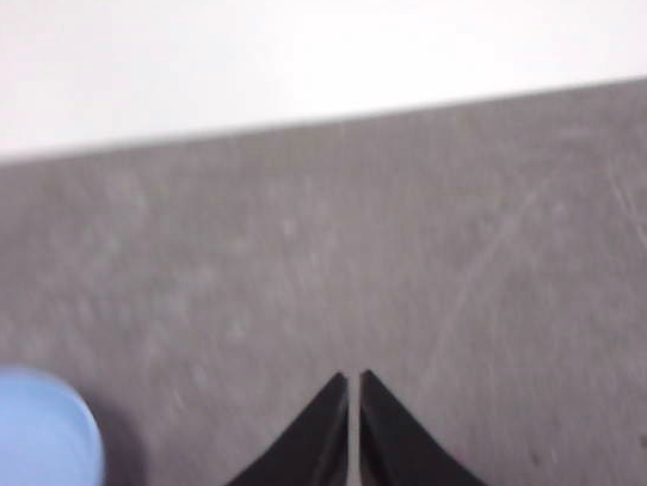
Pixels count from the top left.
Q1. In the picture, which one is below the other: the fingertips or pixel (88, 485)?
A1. pixel (88, 485)

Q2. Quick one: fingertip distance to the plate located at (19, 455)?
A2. 9.8 in

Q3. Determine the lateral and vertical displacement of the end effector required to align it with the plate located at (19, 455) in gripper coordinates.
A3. left: 6.9 in; down: 5.0 in

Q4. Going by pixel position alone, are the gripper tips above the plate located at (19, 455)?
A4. yes

